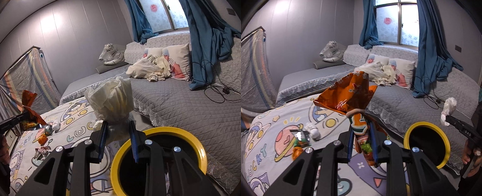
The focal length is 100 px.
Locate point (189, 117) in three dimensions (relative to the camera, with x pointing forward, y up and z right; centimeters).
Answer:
(40.9, -9.9, 36.5)

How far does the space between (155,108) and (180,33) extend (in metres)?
0.984

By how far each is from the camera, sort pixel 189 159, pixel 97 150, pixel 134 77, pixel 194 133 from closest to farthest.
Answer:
pixel 189 159 < pixel 97 150 < pixel 194 133 < pixel 134 77

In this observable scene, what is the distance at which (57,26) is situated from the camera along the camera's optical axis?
1.486m

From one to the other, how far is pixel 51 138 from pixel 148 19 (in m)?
2.382

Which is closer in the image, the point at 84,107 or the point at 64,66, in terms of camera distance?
the point at 84,107

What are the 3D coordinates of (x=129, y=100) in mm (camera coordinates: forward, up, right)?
(106, -3, 10)

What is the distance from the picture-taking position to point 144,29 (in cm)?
149.4

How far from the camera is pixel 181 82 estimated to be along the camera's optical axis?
0.745m

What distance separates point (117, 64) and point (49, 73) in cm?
164.0

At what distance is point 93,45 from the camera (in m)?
2.019

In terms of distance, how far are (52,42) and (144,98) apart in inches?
93.94

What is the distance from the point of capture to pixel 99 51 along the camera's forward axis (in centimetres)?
212.7

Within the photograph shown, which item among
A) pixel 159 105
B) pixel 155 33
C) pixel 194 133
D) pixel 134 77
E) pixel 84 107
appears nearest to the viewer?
pixel 194 133

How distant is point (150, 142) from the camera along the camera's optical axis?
7.8 centimetres

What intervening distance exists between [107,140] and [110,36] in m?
2.534

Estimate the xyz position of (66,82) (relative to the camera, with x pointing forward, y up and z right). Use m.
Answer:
(2.090, 0.391, -1.314)

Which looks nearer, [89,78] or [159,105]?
[159,105]

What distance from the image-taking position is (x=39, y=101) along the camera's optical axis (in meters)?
1.502

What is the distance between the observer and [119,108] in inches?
4.13

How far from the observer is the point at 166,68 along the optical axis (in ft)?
2.927

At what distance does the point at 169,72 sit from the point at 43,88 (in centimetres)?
211.2

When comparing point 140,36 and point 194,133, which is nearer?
point 194,133
